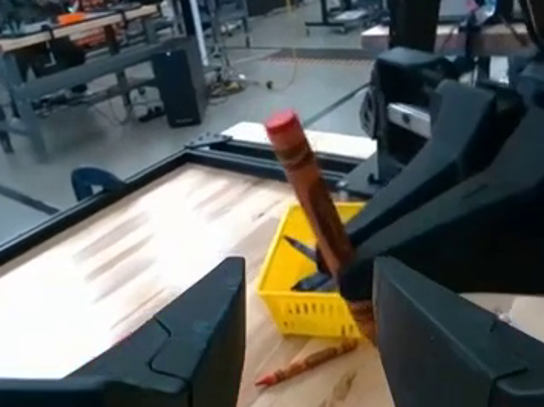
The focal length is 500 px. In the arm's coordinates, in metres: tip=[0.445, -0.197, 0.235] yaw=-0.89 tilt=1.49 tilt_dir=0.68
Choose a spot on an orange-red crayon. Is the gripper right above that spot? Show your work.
Orange-red crayon: pixel (322, 355)
Going straight down, the gripper lands: below the image
Gap right in the image ≈ 0.008 m
Gap up in the image ≈ 0.224 m
Image right, in the arm's axes = (cos(yaw), sin(yaw)) = (cos(-0.89), sin(-0.89)) = (0.629, -0.777)
Image up, in the arm's axes = (-sin(yaw), cos(yaw)) = (0.777, 0.629)
Move = gap right × image right + gap up × image up = 0.008 × (0.629, -0.777) + 0.224 × (0.777, 0.629) = (0.179, 0.135) m
Target = tip + move = (0.445, -0.197) + (0.179, 0.135) = (0.624, -0.062) m
Distance to move = √(0.179² + 0.135²) = 0.224 m
Lined up (within 0.02 m)? 0.224 ≥ 0.02, so no
